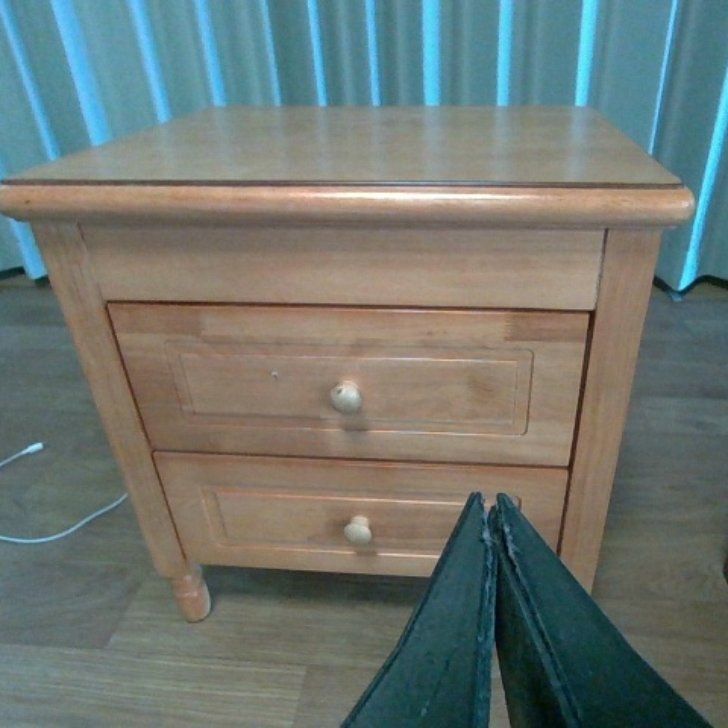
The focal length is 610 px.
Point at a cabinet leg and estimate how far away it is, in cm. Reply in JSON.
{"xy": [191, 595], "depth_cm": 66.3}
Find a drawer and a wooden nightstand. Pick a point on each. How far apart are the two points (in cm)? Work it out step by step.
Drawer: at (246, 511), depth ≈ 57.8 cm
Wooden nightstand: at (351, 319), depth ≈ 46.0 cm
Gap across the image ≈ 20.9 cm
Depth gap = 57.8 - 46.0 = 11.8 cm
Distance = sqrt(gap across the image^2 + depth gap^2) = sqrt(20.9^2 + 11.8^2) = 24.0 cm
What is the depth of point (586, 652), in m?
0.066
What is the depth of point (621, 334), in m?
0.447
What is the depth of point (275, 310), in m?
0.461
